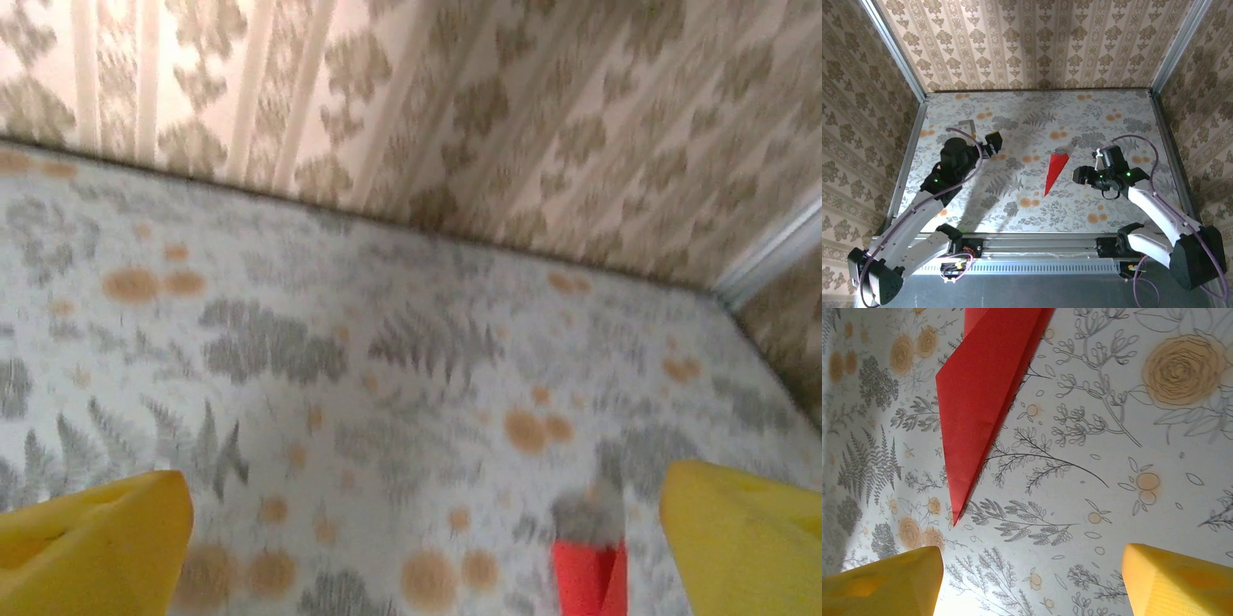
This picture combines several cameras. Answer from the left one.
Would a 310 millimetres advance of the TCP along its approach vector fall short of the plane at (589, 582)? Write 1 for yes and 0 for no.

0

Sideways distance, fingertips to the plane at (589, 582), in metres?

Right by 0.128 metres.

